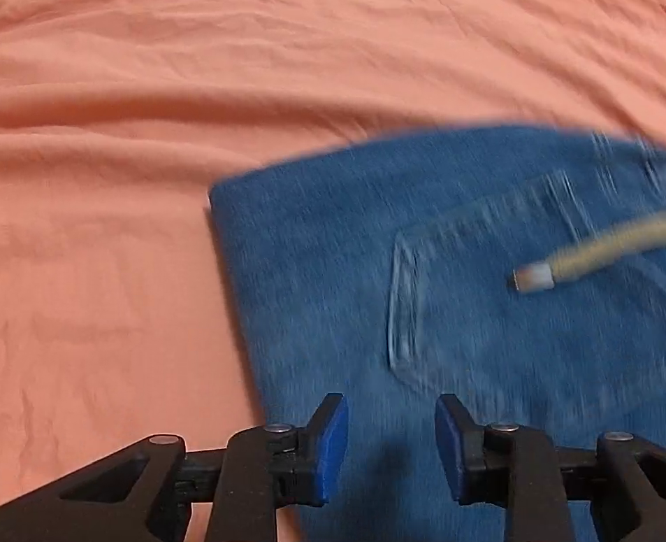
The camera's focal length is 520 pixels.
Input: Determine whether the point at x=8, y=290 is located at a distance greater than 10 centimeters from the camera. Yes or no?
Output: Yes
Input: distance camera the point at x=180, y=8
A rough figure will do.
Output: Roughly 42 centimeters from the viewpoint.
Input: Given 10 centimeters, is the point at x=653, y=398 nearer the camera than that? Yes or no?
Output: No
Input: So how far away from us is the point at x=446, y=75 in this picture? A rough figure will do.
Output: It's roughly 39 centimeters from the lens.
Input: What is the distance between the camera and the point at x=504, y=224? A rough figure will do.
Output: Somewhere near 26 centimeters.
